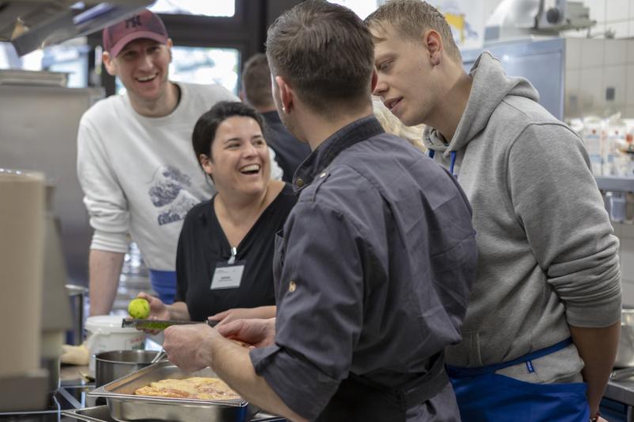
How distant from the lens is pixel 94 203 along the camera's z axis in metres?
3.15

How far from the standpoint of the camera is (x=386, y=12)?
67.2 inches

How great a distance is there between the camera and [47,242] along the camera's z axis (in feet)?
1.92

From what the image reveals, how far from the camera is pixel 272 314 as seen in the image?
2570mm

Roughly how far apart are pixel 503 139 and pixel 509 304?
13.0 inches

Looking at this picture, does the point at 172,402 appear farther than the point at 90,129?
No

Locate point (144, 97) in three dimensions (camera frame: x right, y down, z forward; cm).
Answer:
(-65, -43, 315)

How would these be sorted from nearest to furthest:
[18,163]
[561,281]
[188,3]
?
[561,281] → [18,163] → [188,3]

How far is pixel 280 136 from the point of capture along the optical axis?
372cm

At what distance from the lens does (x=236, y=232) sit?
2846 millimetres

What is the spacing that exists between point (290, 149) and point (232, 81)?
7.46 ft

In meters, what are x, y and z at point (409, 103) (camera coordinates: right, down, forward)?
(0.19, -0.22, 1.71)

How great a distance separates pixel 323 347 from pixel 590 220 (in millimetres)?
661

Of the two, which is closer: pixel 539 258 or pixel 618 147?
pixel 539 258

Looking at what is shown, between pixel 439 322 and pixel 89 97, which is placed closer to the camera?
pixel 439 322

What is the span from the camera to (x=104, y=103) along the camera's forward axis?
328 cm

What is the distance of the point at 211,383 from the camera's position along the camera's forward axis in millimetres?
2109

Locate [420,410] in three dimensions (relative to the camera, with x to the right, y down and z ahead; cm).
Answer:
(18, 35, 145)

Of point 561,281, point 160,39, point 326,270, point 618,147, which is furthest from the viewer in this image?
point 618,147

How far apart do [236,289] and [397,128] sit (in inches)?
29.3

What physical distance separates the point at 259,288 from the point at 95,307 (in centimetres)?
78

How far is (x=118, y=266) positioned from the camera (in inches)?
127

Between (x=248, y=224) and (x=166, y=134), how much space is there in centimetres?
60
